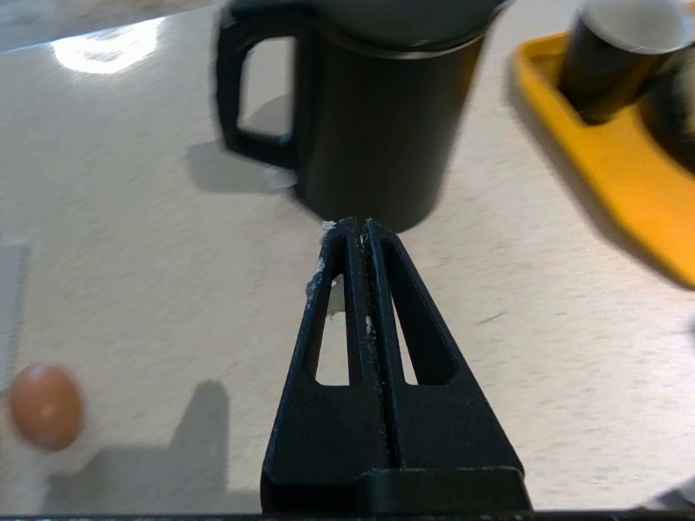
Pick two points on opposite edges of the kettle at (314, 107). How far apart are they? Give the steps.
True size: about 16.4 cm
Edges: (215, 107), (464, 107)
Size in the image = 464 - 215 = 249 px
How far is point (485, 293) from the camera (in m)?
0.391
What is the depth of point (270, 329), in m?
0.372
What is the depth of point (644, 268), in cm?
40.4
